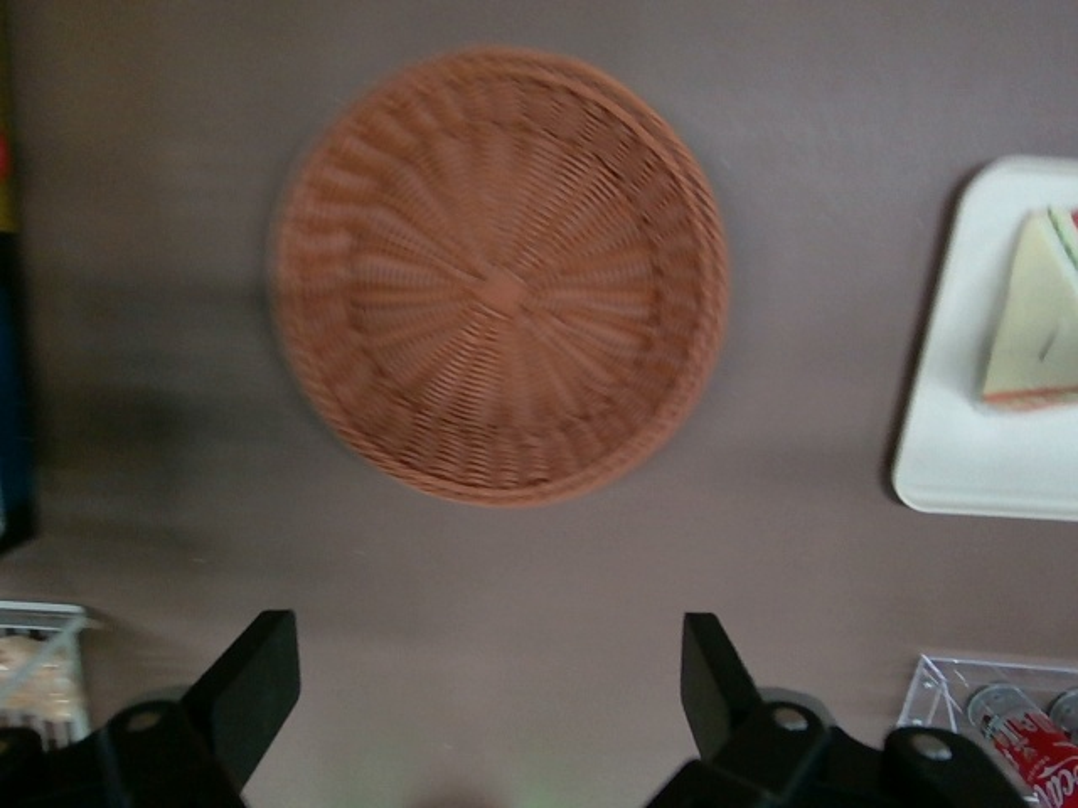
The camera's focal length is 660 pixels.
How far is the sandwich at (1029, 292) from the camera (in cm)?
49.0
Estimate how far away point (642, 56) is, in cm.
43.2
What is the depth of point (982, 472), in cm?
52.0
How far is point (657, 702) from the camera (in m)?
0.592
